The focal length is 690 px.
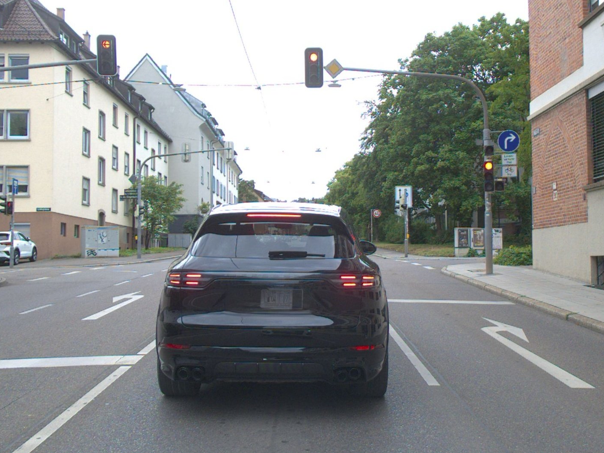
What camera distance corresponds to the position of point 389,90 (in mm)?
44686

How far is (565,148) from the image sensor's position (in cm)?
1737

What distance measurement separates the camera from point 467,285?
17.4m

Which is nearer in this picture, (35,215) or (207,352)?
(207,352)

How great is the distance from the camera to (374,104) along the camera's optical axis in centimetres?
5452

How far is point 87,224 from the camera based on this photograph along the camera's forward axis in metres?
43.0

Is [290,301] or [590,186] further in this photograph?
[590,186]

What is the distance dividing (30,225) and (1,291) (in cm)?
2104

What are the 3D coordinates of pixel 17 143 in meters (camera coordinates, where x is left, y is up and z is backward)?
(15.17, 4.22, -37.39)

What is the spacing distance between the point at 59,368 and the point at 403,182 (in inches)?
1466

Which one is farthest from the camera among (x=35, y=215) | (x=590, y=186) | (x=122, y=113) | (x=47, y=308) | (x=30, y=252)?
(x=122, y=113)

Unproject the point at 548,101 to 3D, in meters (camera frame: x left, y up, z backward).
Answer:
(-6.67, 3.23, -18.43)

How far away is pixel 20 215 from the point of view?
37230mm

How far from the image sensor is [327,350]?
5306 millimetres

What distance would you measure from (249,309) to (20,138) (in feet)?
117

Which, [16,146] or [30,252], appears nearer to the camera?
[30,252]

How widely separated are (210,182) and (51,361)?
228 feet

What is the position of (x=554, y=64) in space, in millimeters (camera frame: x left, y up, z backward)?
(-6700, 4093, -18053)

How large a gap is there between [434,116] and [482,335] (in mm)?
33939

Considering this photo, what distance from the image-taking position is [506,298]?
14.6 meters

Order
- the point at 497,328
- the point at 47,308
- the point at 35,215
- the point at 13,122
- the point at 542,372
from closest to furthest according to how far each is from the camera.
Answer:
the point at 542,372 < the point at 497,328 < the point at 47,308 < the point at 35,215 < the point at 13,122

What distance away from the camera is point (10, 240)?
32678mm

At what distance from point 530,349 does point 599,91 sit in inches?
361
